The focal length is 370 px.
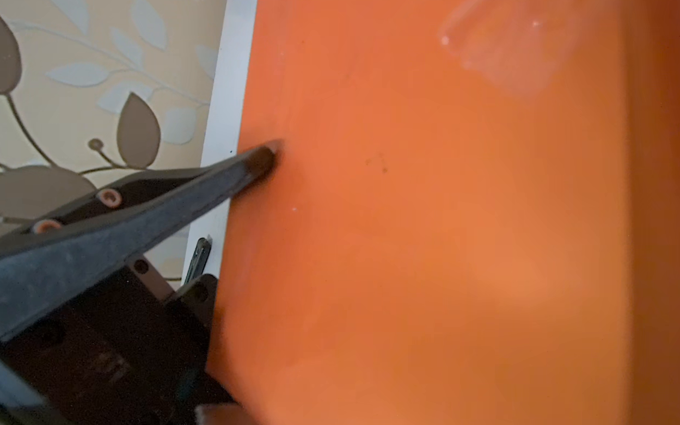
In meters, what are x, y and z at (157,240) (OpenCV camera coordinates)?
(-0.047, 0.007, 0.109)

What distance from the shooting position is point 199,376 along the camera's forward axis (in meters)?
0.156

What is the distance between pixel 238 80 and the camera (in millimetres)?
493

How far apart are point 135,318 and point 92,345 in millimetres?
16

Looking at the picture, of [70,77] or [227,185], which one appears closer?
[227,185]

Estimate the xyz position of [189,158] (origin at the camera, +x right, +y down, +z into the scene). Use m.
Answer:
(-0.254, -0.090, 0.693)

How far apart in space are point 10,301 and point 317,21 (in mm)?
104

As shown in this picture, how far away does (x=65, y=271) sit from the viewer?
109 millimetres

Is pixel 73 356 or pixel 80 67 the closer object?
pixel 73 356

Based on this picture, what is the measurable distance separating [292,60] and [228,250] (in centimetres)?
6.2

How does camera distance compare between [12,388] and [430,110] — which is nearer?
[430,110]

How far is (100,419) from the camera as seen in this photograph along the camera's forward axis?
12.6cm

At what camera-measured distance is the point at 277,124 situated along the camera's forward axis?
0.112m

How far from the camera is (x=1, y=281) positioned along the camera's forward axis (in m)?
0.109

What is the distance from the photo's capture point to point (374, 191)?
63 mm

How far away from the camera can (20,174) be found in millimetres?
593
